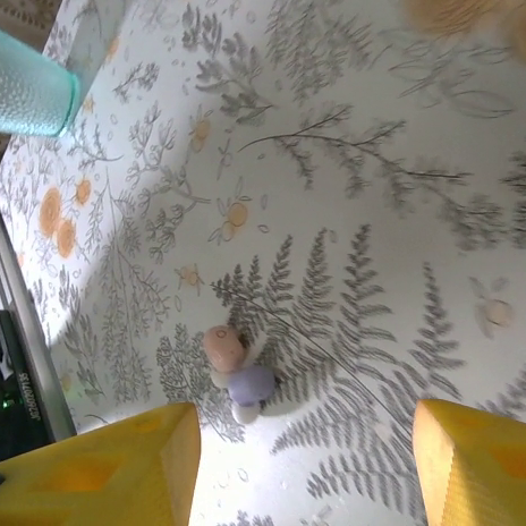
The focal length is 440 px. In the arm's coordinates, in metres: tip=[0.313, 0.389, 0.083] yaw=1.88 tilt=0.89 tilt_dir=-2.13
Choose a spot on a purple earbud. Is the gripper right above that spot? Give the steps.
Purple earbud: at (251, 381)
Spot straight below the gripper: (433, 391)
Error right in the picture ≈ -0.073 m
Error up in the picture ≈ 0.001 m
Picture right, in the arm's axes = (cos(yaw), sin(yaw)) = (cos(1.88), sin(1.88)) = (-0.304, 0.953)
Picture up, in the arm's axes = (-sin(yaw), cos(yaw)) = (-0.953, -0.304)
Move = error right · picture right + error up · picture up = -0.073 · (-0.304, 0.953) + 0.001 · (-0.953, -0.304) = (0.021, -0.070) m
Goal = tip + move = (0.313, 0.389) + (0.021, -0.070) = (0.334, 0.319) m
Distance to move = √(0.021² + (-0.070)²) = 0.073 m
Lined up (within 0.02 m)? 0.073 ≥ 0.02, so no
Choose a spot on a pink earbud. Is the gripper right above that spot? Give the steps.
Pink earbud: at (222, 348)
Spot straight below the gripper: (433, 391)
Error right in the picture ≈ -0.089 m
Error up in the picture ≈ 0.015 m
Picture right, in the arm's axes = (cos(yaw), sin(yaw)) = (cos(1.88), sin(1.88)) = (-0.304, 0.953)
Picture up, in the arm's axes = (-sin(yaw), cos(yaw)) = (-0.953, -0.304)
Move = error right · picture right + error up · picture up = -0.089 · (-0.304, 0.953) + 0.015 · (-0.953, -0.304) = (0.013, -0.089) m
Goal = tip + move = (0.313, 0.389) + (0.013, -0.089) = (0.326, 0.300) m
Distance to move = √(0.013² + (-0.089)²) = 0.090 m
Lined up (within 0.02 m)? 0.090 ≥ 0.02, so no
